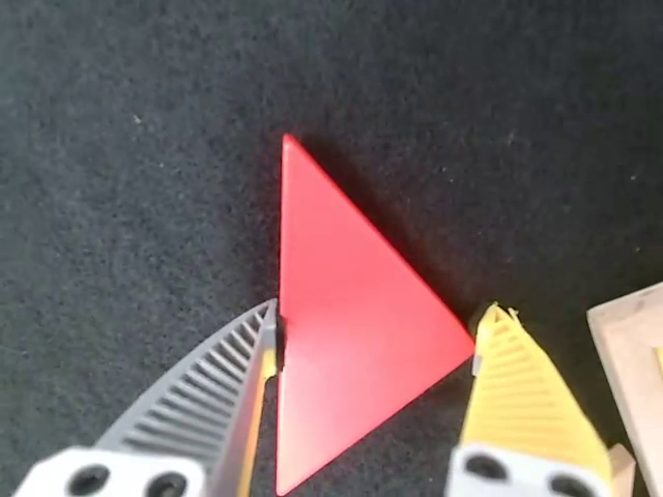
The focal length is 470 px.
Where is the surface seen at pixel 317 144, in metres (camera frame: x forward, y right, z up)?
(0.108, -0.001, 0.023)

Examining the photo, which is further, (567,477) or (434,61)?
(434,61)

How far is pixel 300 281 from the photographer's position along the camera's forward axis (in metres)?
0.114

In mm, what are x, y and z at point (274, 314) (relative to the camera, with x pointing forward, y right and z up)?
(115, -11, -17)

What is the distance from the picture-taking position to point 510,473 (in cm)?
6.9

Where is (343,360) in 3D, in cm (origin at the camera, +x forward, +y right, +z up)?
(12.0, 0.6, -3.0)

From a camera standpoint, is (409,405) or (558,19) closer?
(558,19)

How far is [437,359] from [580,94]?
0.226ft

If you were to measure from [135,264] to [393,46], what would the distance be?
0.081 metres

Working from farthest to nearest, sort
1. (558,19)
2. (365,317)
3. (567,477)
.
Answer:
(365,317), (558,19), (567,477)

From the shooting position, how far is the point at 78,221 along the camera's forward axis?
118 millimetres

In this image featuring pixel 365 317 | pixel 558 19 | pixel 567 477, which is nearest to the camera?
pixel 567 477

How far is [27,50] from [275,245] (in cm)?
7.0

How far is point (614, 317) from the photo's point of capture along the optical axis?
0.111 meters

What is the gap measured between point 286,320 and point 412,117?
57 mm

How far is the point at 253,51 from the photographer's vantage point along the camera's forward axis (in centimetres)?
10.2

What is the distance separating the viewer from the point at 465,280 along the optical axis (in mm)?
117

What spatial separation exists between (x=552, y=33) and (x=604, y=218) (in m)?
0.043

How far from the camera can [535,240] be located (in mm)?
113

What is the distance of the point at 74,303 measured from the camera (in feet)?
0.415

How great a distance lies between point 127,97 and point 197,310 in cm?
5.5

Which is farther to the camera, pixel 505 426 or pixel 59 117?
pixel 59 117

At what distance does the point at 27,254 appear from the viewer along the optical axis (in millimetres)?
122
